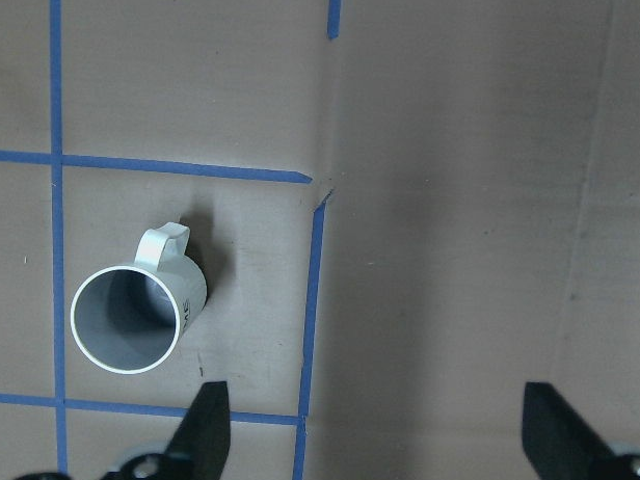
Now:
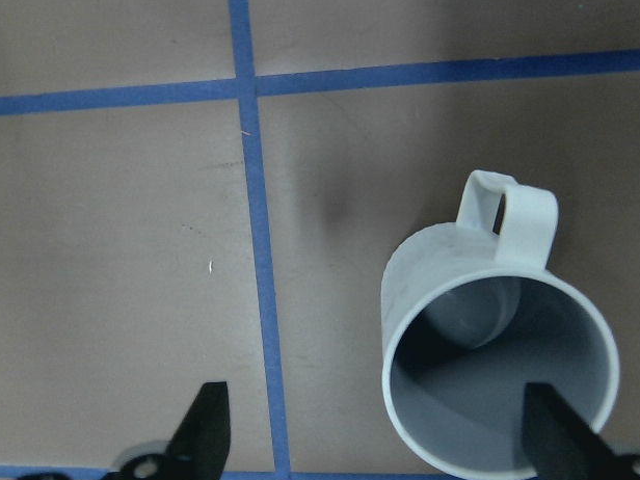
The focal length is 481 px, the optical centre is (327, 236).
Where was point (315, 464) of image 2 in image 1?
[81, 394]
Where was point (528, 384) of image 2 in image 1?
on the gripper
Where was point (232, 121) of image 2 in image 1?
[46, 176]
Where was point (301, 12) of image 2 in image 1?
[90, 125]
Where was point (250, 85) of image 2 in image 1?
[59, 159]
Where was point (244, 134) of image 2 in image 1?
[53, 185]
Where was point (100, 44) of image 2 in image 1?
out of view
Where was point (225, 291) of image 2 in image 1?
[33, 275]
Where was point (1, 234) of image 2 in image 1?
out of view
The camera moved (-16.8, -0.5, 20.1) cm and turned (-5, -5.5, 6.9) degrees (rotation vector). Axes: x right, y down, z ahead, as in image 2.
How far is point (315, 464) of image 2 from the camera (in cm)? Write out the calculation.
Match in image 1: (81, 394)
Lens distortion: small
With the camera's turn undone = (81, 394) rotated by (5, 5.5, -6.9) degrees = (159, 367)
Disparity in x = 159 − 315 = -156 px
Pixels from centre = 159 − 327 = -168 px
Depth = (focal length × move right − pixels from centre × move ahead) / disparity = (481 × (-16.8) − (-168) × 20.1) / (-156) = (-8080.8 − (-3376.8)) / (-156) = -4704 / (-156) = 30.2 cm
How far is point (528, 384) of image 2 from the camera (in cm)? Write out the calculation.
Match in image 1: it moves with the camera, so can't triangulate
Estimated depth ≈ 14.3 cm
